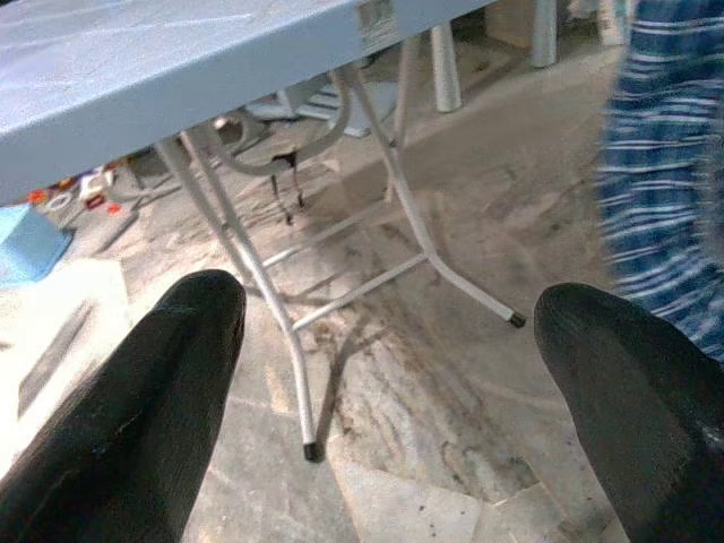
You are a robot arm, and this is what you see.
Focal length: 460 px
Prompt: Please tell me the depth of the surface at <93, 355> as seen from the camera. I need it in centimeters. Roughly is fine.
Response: Approx. 115 centimeters

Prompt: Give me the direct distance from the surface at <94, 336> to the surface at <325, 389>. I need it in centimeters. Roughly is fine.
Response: Approx. 68 centimeters

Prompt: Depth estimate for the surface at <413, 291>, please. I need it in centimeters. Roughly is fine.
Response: Approx. 106 centimeters

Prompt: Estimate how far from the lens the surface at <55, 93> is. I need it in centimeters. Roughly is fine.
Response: Approx. 32 centimeters

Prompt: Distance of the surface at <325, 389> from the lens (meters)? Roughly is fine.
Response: Approx. 0.94 meters

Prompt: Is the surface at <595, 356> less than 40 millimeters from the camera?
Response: No

